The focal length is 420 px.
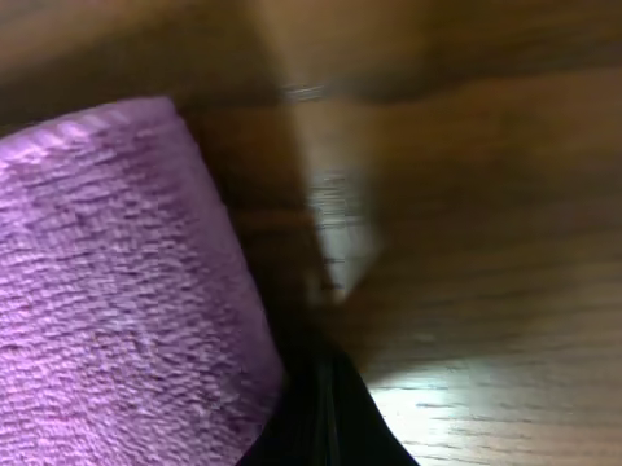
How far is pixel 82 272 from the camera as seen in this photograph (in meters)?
0.082

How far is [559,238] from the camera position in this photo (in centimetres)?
7.2

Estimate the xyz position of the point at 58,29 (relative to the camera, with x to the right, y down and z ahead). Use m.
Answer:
(-0.052, -0.042, 0.086)

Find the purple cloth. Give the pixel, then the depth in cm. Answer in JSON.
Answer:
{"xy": [66, 285], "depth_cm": 8.3}

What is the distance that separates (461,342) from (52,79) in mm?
103

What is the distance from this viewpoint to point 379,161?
0.077m

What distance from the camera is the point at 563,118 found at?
6.6cm

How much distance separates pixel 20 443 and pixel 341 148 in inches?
3.86

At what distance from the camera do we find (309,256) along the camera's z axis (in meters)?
0.088

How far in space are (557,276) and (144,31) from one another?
0.296 feet

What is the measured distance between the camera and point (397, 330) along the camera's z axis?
8.9 centimetres

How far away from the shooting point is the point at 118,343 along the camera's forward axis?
8.5 cm

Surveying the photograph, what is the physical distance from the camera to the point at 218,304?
8.4 centimetres

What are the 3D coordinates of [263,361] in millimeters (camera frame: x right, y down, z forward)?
(-10, 27, 89)
